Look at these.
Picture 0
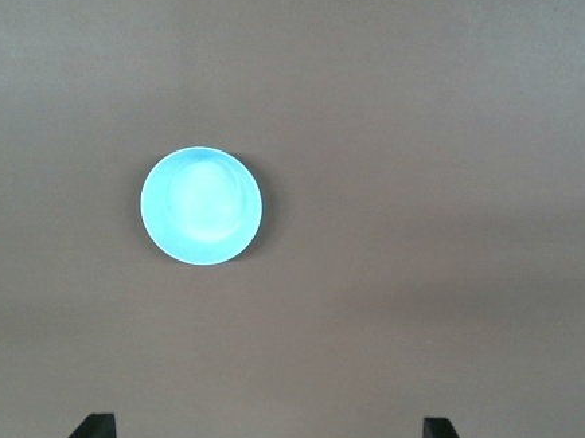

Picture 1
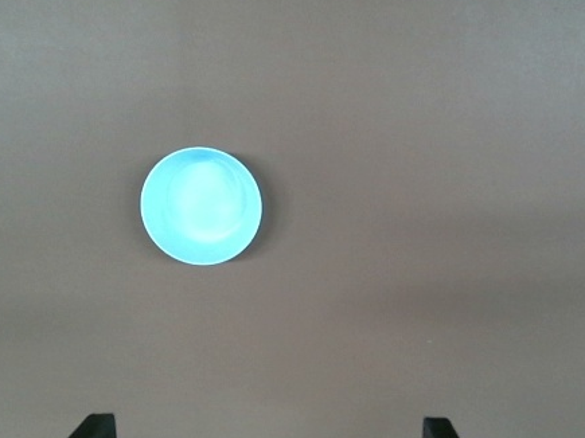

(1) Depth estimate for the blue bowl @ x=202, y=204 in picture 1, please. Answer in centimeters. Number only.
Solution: 55.9
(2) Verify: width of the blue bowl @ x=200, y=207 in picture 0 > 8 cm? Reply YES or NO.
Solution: YES
